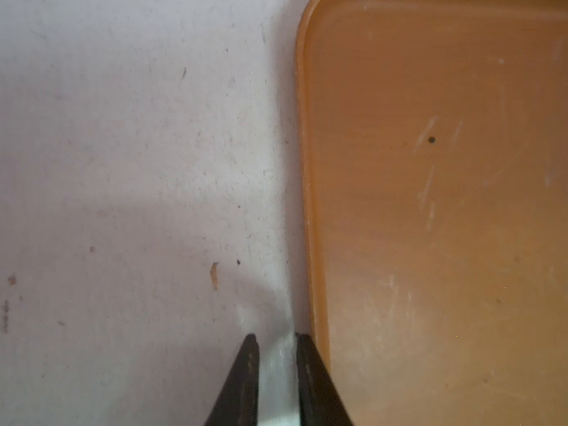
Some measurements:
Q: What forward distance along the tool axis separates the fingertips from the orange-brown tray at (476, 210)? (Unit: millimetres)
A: I'd say 42mm.
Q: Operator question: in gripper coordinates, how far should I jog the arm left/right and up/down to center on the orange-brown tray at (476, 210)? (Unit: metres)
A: The alignment correction needed for the orange-brown tray at (476, 210) in the gripper frame is 0.088m right and 0.029m up.
